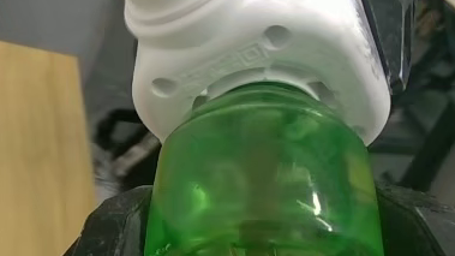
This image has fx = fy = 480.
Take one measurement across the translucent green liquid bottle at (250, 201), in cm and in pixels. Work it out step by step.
Physical size ≈ 3.8 cm
Edges: (151, 201), (375, 201)
Apparent size = 375 - 151 = 224 px
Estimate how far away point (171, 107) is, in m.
0.100
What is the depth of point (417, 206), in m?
0.079
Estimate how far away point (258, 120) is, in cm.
8.1
